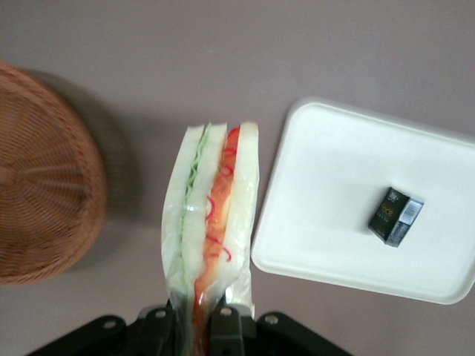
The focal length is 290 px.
the small black box measured width (inches) = 2.1
the reddish-brown basket observed depth (inches) = 15.6
camera-to-small black box distance (inches) = 15.7
proximity winner the sandwich vs the cream tray = sandwich
Euclidean the small black box at (396, 216)–the sandwich at (212, 222) (inches) = 13.6
